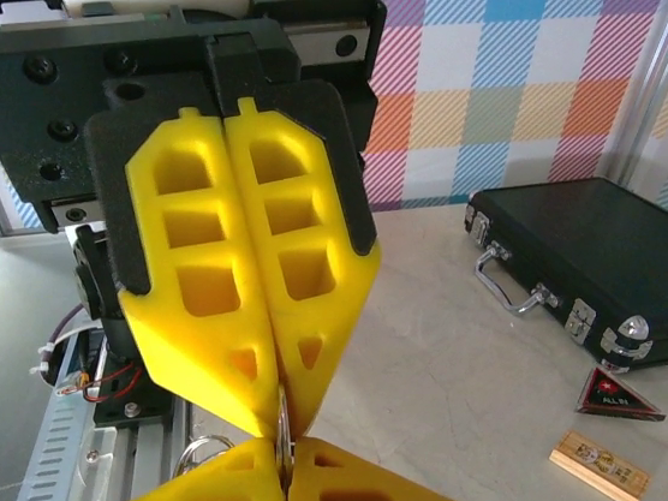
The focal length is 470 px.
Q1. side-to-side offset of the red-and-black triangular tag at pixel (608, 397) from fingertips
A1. 29.0 centimetres right

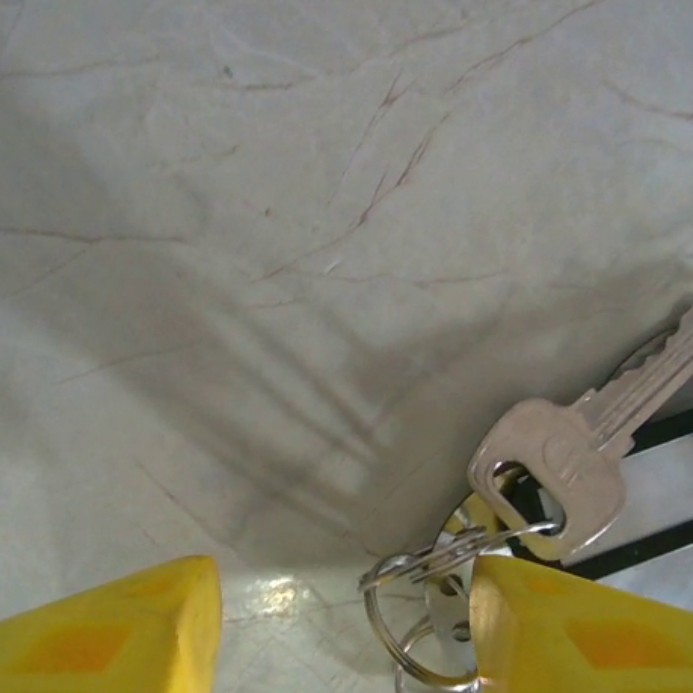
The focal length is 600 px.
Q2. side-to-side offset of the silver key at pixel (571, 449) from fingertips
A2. 4.0 centimetres right

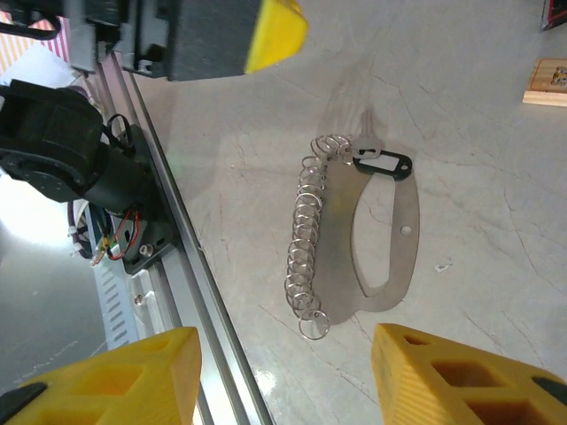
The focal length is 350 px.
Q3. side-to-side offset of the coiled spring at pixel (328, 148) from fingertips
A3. 4.2 centimetres right

